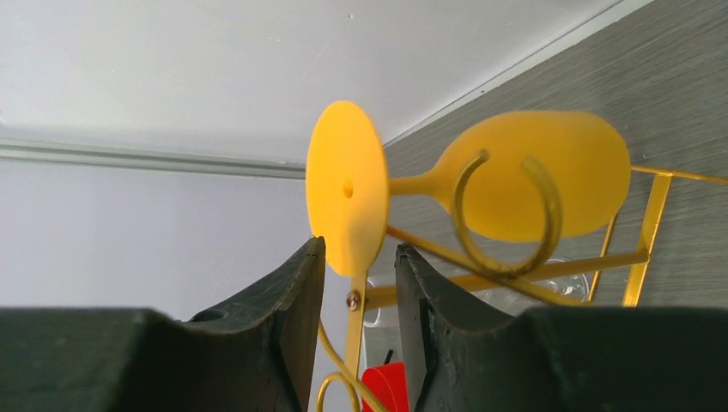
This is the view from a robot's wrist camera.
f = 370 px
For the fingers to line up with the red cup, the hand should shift 2.4 centimetres to the right.
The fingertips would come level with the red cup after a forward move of 4.1 centimetres.
